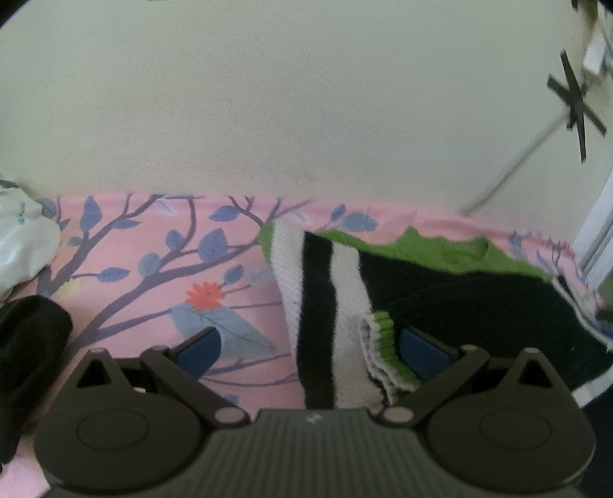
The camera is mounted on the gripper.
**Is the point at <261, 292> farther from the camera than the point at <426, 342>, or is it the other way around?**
The point at <261, 292>.

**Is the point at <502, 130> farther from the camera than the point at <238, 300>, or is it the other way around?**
The point at <502, 130>.

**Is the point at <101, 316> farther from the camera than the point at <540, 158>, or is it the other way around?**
The point at <540, 158>.

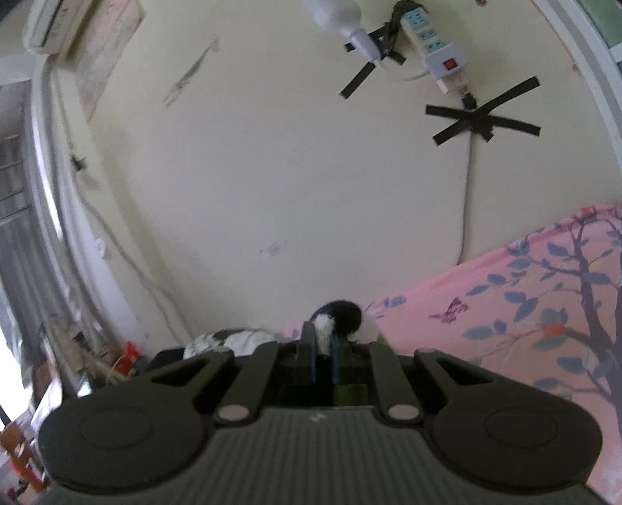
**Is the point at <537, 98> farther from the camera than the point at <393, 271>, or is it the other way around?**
The point at <393, 271>.

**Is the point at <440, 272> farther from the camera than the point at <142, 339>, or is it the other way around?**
The point at <142, 339>.

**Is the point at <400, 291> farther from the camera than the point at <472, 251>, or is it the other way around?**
The point at <400, 291>.

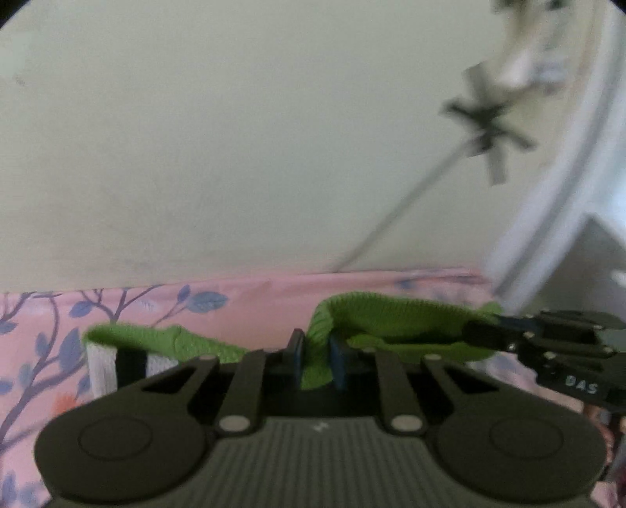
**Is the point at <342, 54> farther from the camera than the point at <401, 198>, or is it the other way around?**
The point at <401, 198>.

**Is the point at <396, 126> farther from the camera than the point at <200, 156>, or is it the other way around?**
The point at <396, 126>.

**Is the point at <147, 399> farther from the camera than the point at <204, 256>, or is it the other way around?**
The point at <204, 256>.

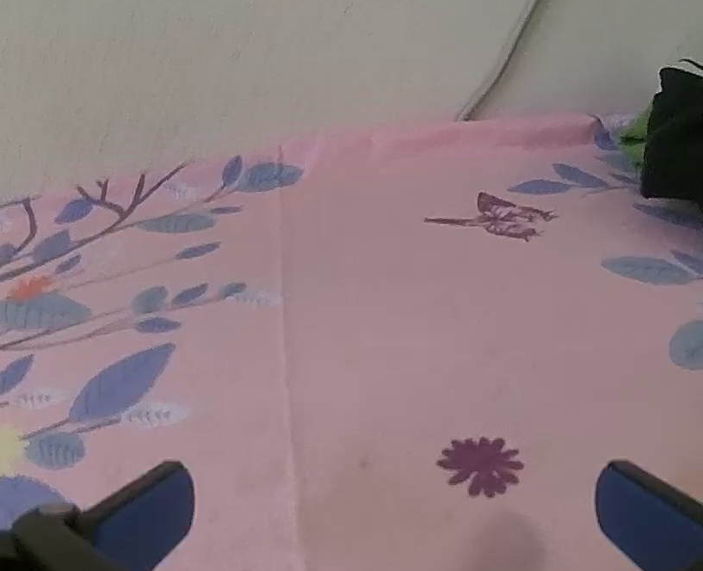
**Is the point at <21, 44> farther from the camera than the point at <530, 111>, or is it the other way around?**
The point at <530, 111>.

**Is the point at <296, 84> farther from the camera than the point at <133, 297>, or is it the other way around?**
The point at <296, 84>.

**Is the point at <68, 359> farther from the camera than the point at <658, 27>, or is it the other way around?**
The point at <658, 27>.

